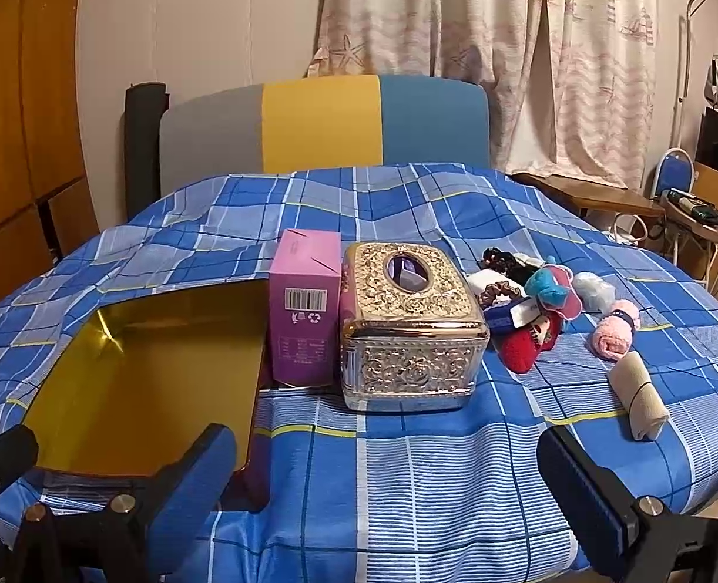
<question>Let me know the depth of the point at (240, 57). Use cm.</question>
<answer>111.7 cm</answer>
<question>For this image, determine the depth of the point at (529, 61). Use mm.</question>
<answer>1045 mm</answer>
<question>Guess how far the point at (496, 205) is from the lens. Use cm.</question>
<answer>74.4 cm</answer>
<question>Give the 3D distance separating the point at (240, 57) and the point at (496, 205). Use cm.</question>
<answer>110.2 cm</answer>
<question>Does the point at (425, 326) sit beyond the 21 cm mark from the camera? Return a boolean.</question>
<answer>True</answer>
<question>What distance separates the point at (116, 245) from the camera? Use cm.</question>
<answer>76.4 cm</answer>
